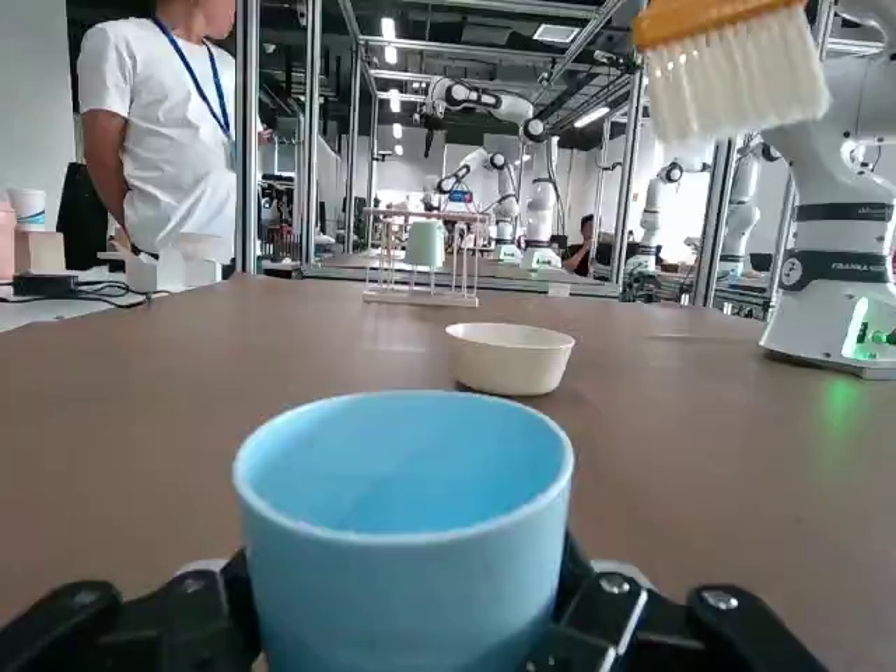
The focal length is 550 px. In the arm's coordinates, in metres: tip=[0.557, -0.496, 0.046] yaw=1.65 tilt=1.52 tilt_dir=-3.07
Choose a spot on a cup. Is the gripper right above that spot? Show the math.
Cup: pixel (406, 518)
Spot straight below the gripper: (421, 519)
Offset right in the image ≈ -0.004 m
Offset up in the image ≈ -0.006 m
Image right, in the arm's axes = (cos(yaw), sin(yaw)) = (cos(1.65), sin(1.65)) = (-0.079, 0.997)
Image up, in the arm's axes = (-sin(yaw), cos(yaw)) = (-0.997, -0.079)
Move = offset right × image right + offset up × image up = -0.004 × (-0.079, 0.997) + (-0.006) × (-0.997, -0.079) = (0.006, -0.004) m
Target = tip + move = (0.557, -0.496) + (0.006, -0.004) = (0.563, -0.500) m
Length of the move = √(0.006² + (-0.004)²) = 0.007 m
Lined up (within 0.02 m)? 0.007 < 0.02, so yes
